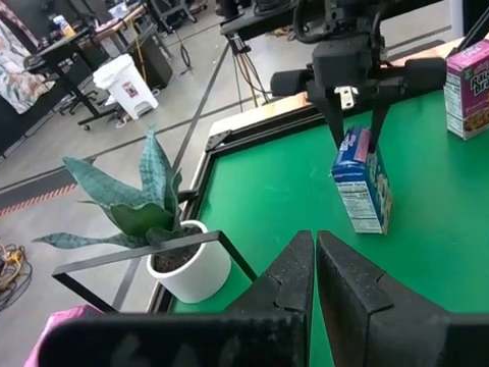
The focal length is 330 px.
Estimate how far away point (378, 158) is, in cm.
41.3
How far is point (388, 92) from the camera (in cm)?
33.7
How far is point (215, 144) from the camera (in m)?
0.76
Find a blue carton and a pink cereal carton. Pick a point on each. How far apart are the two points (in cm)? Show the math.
Blue carton: pixel (359, 174), depth: about 37.2 cm
Pink cereal carton: pixel (477, 66), depth: about 43.2 cm
Difference across the image: about 22.4 cm
Depth difference = 43.2 - 37.2 = 6.0 cm
Distance = sqrt(difference across the image^2 + depth difference^2) = sqrt(22.4^2 + 6.0^2) = 23.2 cm
